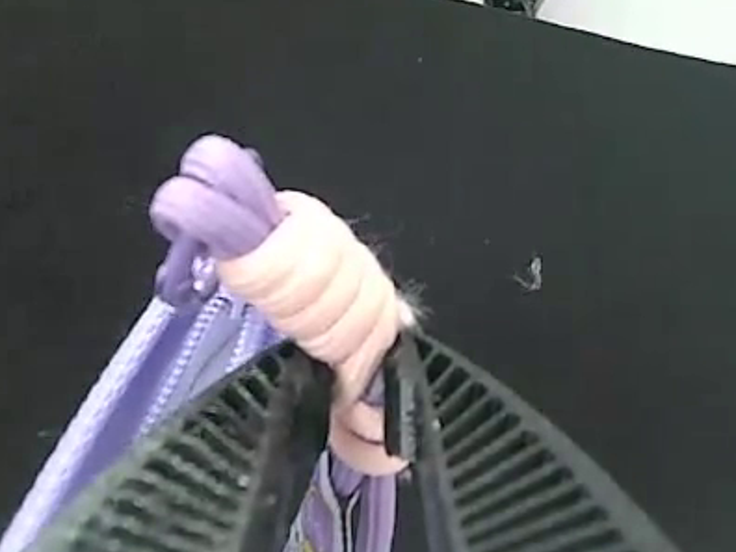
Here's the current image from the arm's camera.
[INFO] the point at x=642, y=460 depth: 38.7 cm
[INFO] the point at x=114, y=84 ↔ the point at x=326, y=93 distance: 10.4 cm
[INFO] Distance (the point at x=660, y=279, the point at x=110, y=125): 28.4 cm
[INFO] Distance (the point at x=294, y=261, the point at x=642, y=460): 31.2 cm
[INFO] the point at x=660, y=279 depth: 43.1 cm
